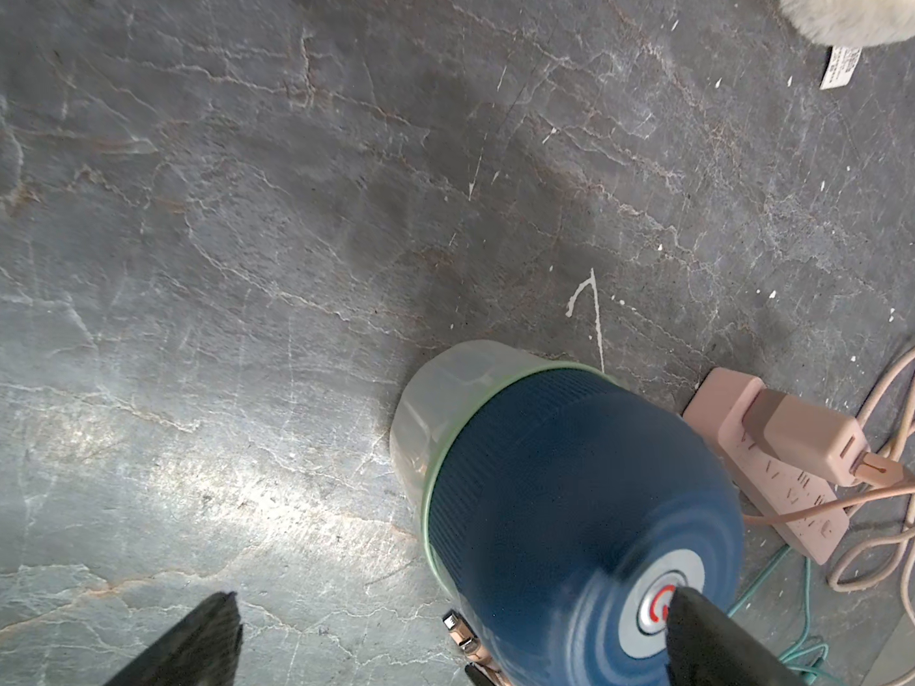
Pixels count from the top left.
Q: Robot, how far forward along the approach axis is the pink power strip from your fingertips? Give it in mm. Tell me briefly.
A: Roughly 169mm.
Q: The pink power strip right of the gripper? Yes or no?
A: yes
